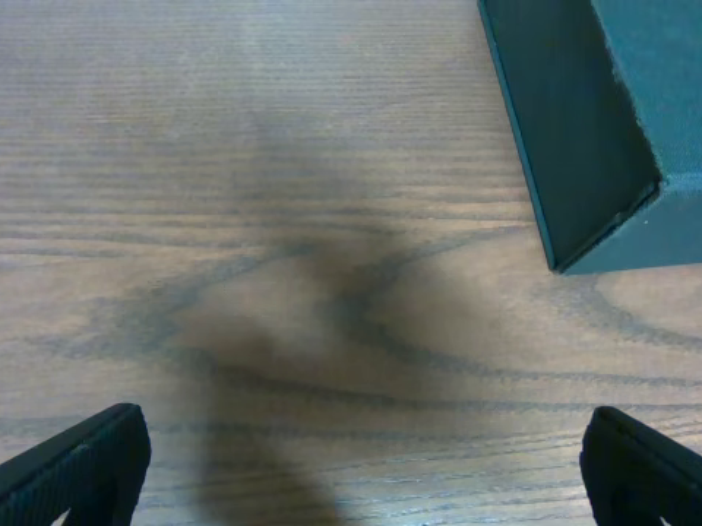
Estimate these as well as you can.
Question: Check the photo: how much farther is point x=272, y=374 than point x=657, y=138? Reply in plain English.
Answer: The additional distance from the camera to point x=272, y=374, beyond point x=657, y=138, is 49 mm.

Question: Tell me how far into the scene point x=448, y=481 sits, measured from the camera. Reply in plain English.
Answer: Point x=448, y=481 has a depth from the camera of 189 mm.

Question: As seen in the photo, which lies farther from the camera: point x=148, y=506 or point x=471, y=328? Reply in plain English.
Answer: In terms of distance to the camera, between point x=148, y=506 and point x=471, y=328 the larger belongs to point x=471, y=328.

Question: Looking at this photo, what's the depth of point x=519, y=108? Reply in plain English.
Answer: The z-distance from the camera to point x=519, y=108 is 248 mm.

